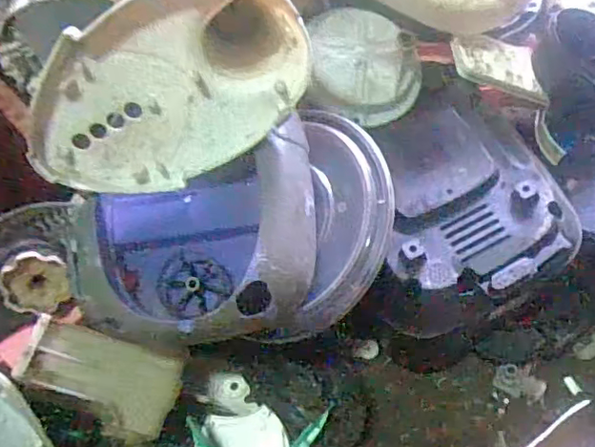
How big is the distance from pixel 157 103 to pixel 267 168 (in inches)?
4.35

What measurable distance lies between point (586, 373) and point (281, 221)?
0.442 meters

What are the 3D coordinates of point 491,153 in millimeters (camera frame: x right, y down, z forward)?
(218, -79, 629)

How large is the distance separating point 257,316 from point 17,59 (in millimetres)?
360

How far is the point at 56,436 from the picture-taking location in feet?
2.101

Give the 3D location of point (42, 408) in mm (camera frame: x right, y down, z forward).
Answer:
(-255, 189, 618)

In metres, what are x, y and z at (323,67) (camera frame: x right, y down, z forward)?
(0.032, -0.174, 0.665)

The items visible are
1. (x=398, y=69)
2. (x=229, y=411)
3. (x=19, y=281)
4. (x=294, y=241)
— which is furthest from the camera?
(x=229, y=411)

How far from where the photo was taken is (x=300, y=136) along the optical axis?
1.941 ft

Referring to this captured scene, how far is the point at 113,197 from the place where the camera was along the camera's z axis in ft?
1.858

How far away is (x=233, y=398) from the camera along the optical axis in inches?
29.05

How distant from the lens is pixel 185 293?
1.813 feet

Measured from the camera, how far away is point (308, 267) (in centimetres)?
53.7

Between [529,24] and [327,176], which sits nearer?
[327,176]

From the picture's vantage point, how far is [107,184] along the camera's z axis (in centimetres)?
56.3

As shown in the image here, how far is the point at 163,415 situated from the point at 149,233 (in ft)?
0.704

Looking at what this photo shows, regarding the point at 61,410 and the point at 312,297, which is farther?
the point at 61,410

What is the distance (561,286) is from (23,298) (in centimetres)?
60.8

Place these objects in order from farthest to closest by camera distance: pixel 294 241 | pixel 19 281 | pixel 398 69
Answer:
pixel 398 69 → pixel 19 281 → pixel 294 241

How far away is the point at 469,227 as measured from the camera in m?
0.599

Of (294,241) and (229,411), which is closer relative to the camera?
(294,241)

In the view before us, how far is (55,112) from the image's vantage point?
1.756ft

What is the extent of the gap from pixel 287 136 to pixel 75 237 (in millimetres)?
211
